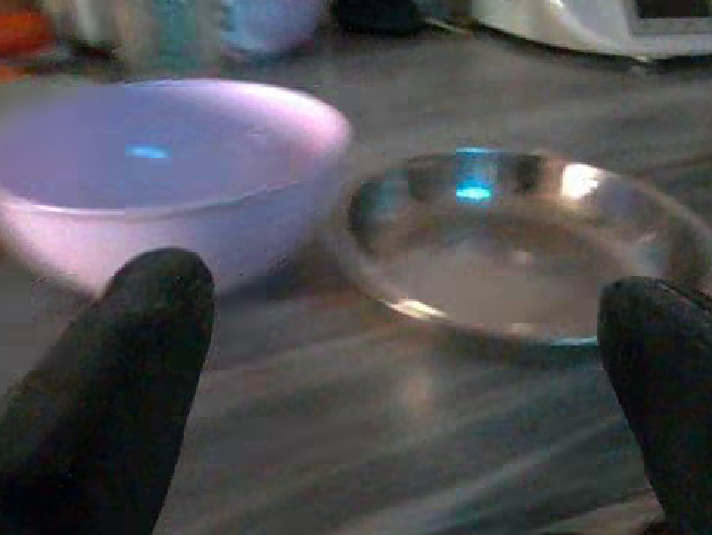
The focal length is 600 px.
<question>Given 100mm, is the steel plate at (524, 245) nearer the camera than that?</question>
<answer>No.</answer>
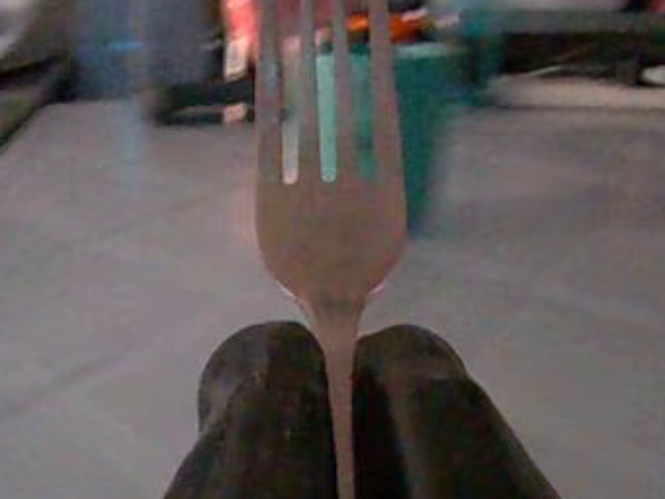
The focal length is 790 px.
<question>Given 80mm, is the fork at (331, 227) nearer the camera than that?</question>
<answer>No.</answer>
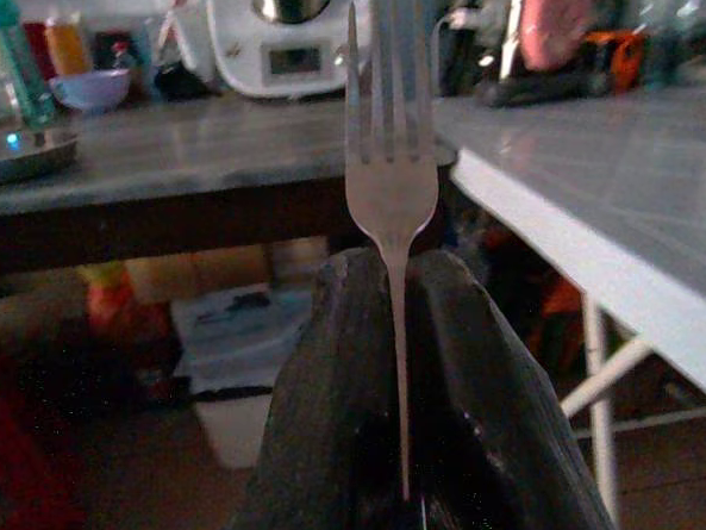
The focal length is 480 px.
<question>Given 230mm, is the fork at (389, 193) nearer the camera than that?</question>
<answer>Yes.</answer>
